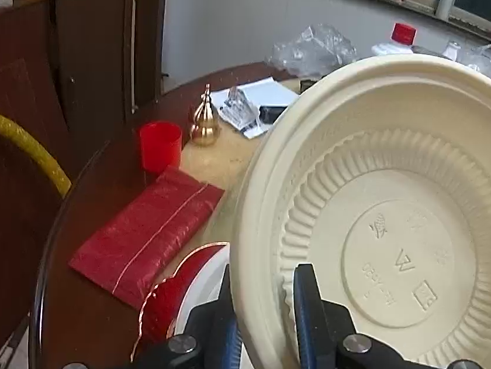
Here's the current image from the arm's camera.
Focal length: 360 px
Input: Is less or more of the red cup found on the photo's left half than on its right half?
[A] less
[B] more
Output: [B]
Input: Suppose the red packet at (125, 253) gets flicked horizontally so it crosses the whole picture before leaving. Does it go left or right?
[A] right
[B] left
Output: [A]
